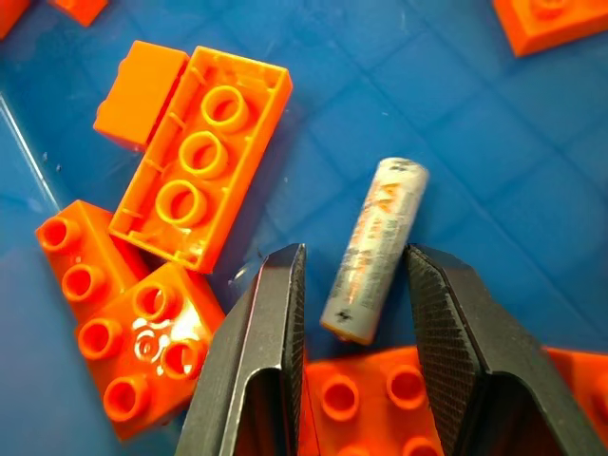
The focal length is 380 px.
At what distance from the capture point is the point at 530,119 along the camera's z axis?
0.106 m

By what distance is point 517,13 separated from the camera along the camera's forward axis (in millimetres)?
104

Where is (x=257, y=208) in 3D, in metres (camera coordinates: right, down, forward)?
(-0.013, -0.006, 0.115)

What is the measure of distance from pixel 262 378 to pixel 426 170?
0.254 ft

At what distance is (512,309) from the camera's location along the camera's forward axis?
97 millimetres

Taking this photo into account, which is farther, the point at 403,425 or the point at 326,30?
the point at 326,30

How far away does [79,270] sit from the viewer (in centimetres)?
9.9

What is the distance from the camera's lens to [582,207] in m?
0.099

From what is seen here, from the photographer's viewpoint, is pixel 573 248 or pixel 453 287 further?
pixel 573 248

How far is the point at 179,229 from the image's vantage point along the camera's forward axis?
105mm

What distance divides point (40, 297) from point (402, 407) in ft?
0.340

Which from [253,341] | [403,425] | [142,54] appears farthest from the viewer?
[142,54]

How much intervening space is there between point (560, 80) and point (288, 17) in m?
0.088

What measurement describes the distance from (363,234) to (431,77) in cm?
5.7

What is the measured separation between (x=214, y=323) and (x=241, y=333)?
0.107 feet

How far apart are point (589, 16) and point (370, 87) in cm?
6.0

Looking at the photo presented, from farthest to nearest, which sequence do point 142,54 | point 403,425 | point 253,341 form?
point 142,54 → point 403,425 → point 253,341

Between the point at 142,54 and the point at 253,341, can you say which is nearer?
the point at 253,341

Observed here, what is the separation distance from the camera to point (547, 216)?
0.100 m

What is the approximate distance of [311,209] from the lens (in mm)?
113

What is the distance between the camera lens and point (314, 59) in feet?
0.405

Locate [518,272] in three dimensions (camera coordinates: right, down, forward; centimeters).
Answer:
(5.8, 1.2, 9.8)

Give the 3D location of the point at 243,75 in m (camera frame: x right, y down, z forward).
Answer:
(-0.017, -0.046, 0.112)
